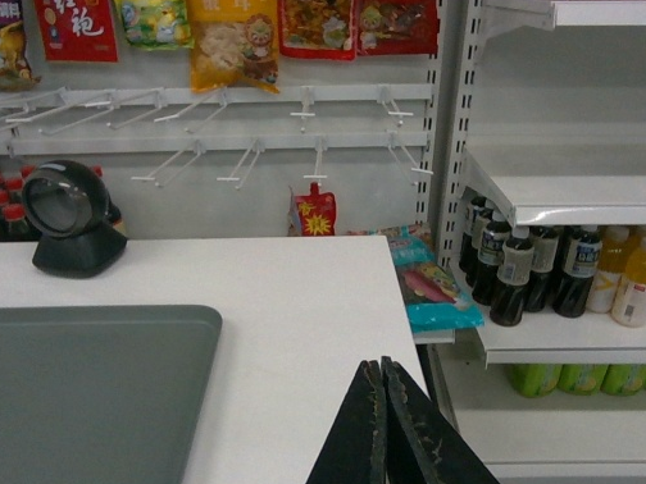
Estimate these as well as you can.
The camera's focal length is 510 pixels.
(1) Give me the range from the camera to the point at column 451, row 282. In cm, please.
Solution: Around 99.4cm
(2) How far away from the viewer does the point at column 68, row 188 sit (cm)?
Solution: Around 59.2cm
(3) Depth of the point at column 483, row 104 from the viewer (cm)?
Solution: Around 107.8cm
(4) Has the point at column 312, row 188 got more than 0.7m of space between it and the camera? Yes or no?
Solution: Yes
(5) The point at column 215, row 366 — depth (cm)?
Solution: Around 48.7cm
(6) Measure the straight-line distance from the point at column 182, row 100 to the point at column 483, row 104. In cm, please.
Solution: Around 61.6cm
